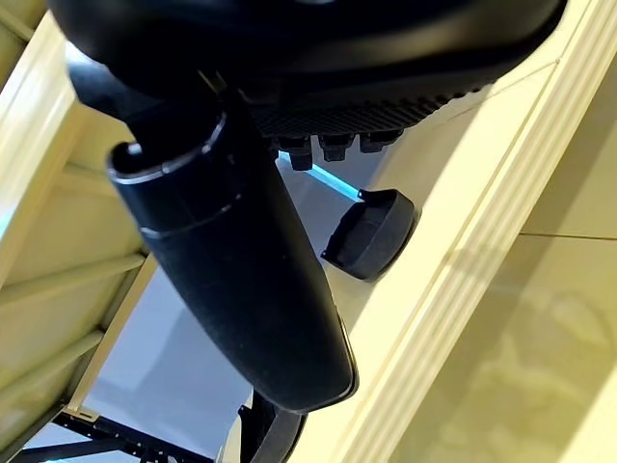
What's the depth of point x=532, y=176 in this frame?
About 9.8 in.

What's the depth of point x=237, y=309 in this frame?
About 2.8 in.

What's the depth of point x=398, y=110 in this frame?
About 2.7 in.

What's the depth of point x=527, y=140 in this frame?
About 9.9 in.

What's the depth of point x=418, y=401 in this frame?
About 9.8 in.

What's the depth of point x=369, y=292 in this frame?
About 14.5 in.

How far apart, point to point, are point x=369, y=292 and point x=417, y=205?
Approximately 5.0 in.

